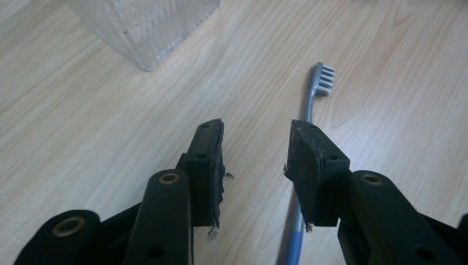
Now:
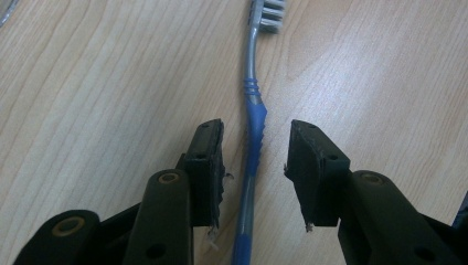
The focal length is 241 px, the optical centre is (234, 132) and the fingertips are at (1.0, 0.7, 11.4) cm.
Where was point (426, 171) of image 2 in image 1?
[438, 209]
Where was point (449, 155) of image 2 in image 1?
[456, 199]
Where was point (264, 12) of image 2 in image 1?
[320, 82]
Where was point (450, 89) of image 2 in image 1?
[451, 150]
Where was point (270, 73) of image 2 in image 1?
[320, 121]
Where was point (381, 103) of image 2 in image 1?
[399, 152]
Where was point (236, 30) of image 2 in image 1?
[299, 91]
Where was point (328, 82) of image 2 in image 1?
[360, 132]
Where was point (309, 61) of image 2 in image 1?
[347, 117]
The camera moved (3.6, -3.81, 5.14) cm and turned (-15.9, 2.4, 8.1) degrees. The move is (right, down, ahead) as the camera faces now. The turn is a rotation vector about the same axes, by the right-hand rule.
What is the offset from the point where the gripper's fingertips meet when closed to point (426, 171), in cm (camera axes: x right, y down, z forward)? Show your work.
Same point in image 1: (438, 209)
Lens distortion: small
With the camera's turn undone = (438, 209) rotated by (15.9, -2.4, -8.1) degrees = (419, 112)
Shift in y = 112 - 171 = -59 px
Pixels from centre = 112 - 132 = -20 px
Depth = (focal length · move down - pixels from centre · move ahead) / shift = (241 · (-3.81) - (-20) · 5.14) / (-59) = (-918.21 - (-102.8)) / (-59) = -815.41 / (-59) = 13.8 cm
Right of the camera ≈ 11.2 cm
Down from the camera ≈ 2.3 cm
Offset = (right, down, depth) - fingertips = (11.2, 2.3, 13.8) - (1.0, 0.7, 11.4) = (10.2, 1.6, 2.4) cm
Between the fingers? no
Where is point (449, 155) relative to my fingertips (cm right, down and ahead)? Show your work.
Same point in image 1: (456, 199)
Lens distortion: small
With the camera's turn undone = (456, 199) rotated by (15.9, -2.4, -8.1) degrees = (436, 100)
Shift in y = 100 - 155 = -55 px
Pixels from centre = 100 - 132 = -32 px
Depth = (focal length · move down - pixels from centre · move ahead) / shift = (241 · (-3.81) - (-32) · 5.14) / (-55) = (-918.21 - (-164.48)) / (-55) = -753.73 / (-55) = 13.7 cm
Right of the camera ≈ 12.4 cm
Down from the camera ≈ 1.3 cm
Offset = (right, down, depth) - fingertips = (12.4, 1.3, 13.7) - (1.0, 0.7, 11.4) = (11.4, 0.6, 2.3) cm
Between the fingers? no
